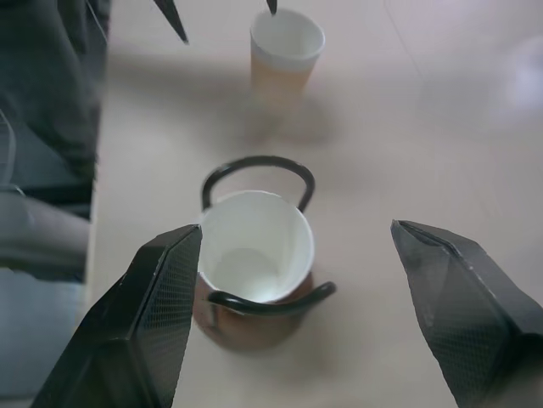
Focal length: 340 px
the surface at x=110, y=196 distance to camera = 12.0in
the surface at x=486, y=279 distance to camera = 2.6in
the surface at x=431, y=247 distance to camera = 3.1in
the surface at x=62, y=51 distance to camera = 30.0in
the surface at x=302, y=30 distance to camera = 13.0in
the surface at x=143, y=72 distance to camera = 14.8in
